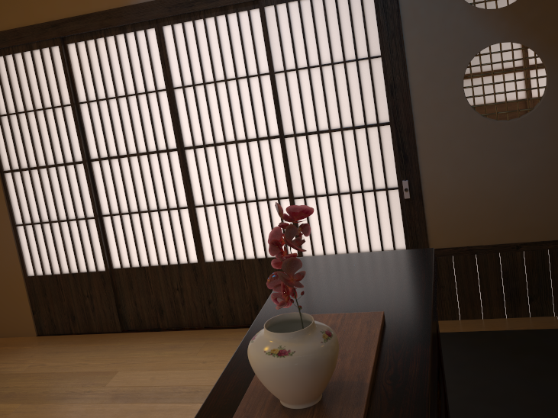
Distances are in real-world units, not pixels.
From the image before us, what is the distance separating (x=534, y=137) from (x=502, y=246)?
0.63m

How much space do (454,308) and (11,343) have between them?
118 inches

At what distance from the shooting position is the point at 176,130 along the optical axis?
4177 mm

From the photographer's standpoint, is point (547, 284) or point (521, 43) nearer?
point (521, 43)

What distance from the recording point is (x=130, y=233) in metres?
6.75

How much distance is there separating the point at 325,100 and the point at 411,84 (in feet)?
1.59

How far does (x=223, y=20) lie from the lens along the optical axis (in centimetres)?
599

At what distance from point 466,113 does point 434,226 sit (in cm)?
67

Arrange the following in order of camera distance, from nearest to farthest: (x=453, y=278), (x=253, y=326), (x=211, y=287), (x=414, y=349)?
(x=414, y=349) → (x=253, y=326) → (x=453, y=278) → (x=211, y=287)

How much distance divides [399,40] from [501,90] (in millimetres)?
10870

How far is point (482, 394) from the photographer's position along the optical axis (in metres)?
3.22

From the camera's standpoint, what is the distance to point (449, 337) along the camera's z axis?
12.6 ft

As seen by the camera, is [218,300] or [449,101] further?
[218,300]

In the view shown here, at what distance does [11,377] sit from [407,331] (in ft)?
10.5

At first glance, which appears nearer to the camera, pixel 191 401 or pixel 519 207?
pixel 191 401

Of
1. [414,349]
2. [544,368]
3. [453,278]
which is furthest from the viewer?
[453,278]

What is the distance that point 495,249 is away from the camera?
3.88 meters

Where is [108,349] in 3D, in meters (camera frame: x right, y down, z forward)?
(-1.10, 0.90, 4.36)

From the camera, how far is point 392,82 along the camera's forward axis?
12.3 feet

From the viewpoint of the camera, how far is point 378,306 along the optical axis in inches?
75.0

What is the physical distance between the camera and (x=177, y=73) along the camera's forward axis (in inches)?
246

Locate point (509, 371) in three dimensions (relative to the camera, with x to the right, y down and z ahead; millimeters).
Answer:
(1110, 784, 3385)

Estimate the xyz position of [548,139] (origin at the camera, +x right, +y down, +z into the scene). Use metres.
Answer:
(1.43, -0.37, 3.67)
